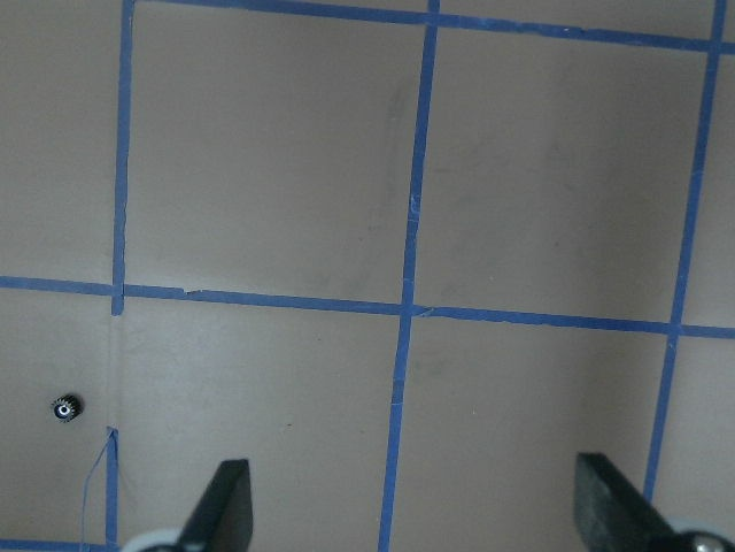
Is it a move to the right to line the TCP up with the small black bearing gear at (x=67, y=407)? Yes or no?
No.
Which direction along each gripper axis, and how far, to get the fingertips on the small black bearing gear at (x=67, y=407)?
Left 27.2 centimeters / down 8.7 centimeters / forward 28.7 centimeters.
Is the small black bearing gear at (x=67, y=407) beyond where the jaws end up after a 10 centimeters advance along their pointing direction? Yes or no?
Yes.
